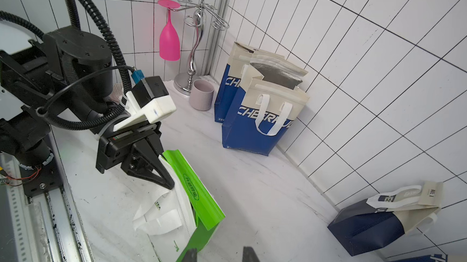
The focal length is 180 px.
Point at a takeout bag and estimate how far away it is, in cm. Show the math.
Position in the image: (267, 105)
Opposite edges: (249, 151), (276, 83)
Apparent size = √((276 − 249)² + (151 − 83)²) = 73 px
True size ≈ 24.1 cm
Depth = focal length × true size / apparent size = 180 × 24.1 / 73 = 59.4 cm
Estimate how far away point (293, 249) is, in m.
0.53
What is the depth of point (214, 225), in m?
0.25
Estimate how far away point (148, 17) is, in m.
0.66
